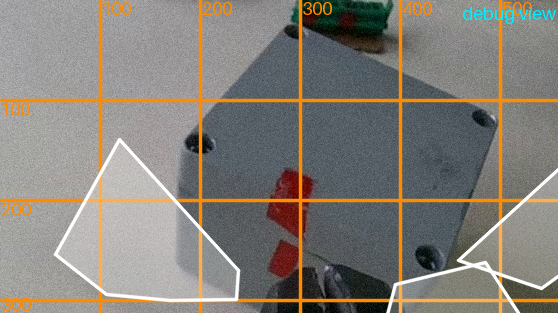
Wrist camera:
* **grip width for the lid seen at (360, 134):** 78 mm
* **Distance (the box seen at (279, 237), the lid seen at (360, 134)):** 40 mm
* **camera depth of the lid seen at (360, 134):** 173 mm
